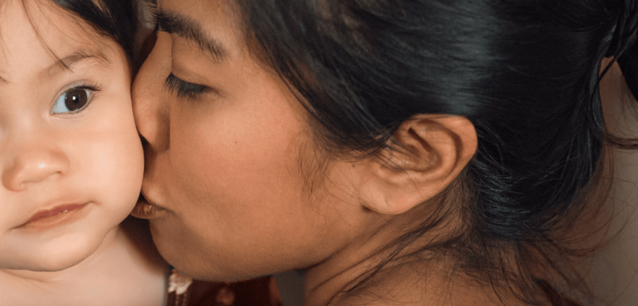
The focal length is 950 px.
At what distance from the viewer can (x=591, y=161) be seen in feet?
2.82

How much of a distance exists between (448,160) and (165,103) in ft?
0.79

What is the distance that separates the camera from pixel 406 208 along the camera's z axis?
748mm

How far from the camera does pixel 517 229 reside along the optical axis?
2.69 feet

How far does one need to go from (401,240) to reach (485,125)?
0.44ft

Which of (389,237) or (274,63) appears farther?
(389,237)

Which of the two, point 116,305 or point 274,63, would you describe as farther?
point 116,305

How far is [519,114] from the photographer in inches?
28.5

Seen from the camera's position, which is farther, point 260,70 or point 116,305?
point 116,305

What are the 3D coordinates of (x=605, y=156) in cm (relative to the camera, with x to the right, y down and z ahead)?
(31, 0, 101)

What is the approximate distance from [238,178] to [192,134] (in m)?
0.05

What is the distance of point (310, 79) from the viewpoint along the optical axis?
2.22ft

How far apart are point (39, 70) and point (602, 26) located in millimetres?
449

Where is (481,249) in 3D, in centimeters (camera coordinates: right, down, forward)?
(14, 8, 80)

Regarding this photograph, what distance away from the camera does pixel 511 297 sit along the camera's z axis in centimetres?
80

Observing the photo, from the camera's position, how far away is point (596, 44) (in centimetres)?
75

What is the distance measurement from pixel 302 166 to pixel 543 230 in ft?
0.82

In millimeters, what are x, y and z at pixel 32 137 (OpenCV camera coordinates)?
(-232, -13, 772)

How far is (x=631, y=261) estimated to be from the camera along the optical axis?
2.80m

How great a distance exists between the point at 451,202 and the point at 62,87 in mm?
335

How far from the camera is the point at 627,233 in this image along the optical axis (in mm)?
3172
